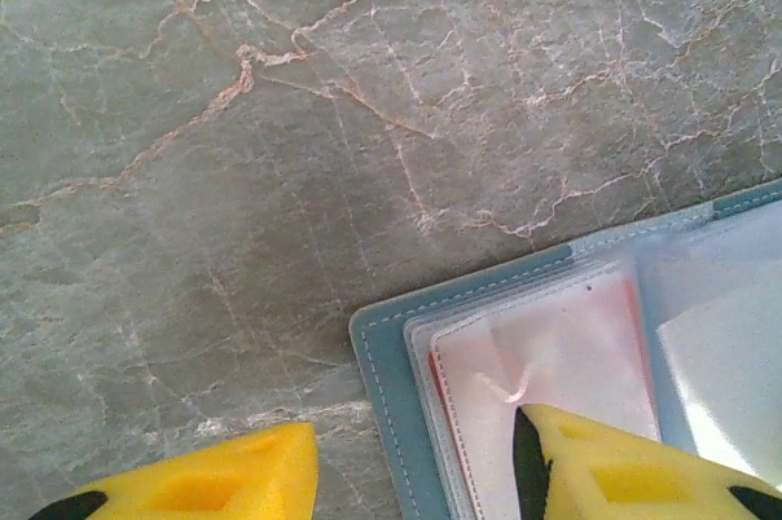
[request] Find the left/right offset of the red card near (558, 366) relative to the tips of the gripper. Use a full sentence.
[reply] Centering the tool tip on the red card near (558, 366) calls for a sideways translation of 3.7 cm to the right.
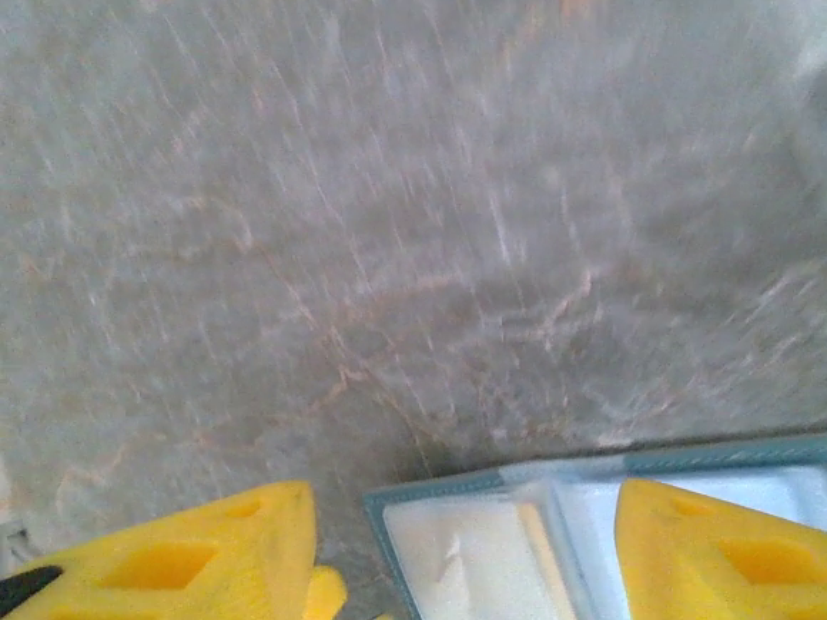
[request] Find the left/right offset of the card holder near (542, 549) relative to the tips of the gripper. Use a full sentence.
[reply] Centering the tool tip on the card holder near (542, 549) calls for a sideways translation of 2.5 cm to the right.
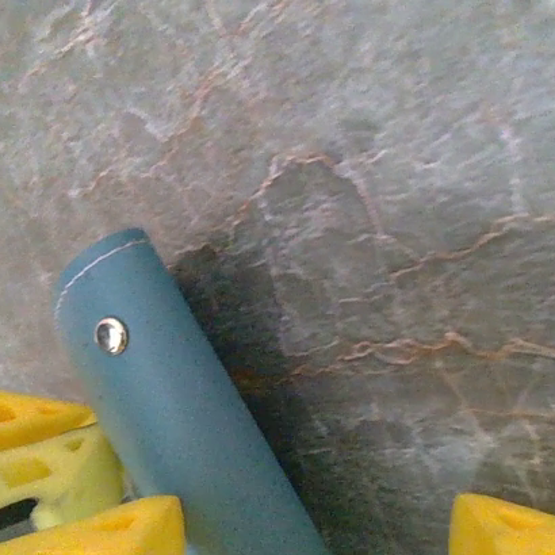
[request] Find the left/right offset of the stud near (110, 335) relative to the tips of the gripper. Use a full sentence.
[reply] Centering the tool tip on the stud near (110, 335) calls for a sideways translation of 3.6 cm to the left.
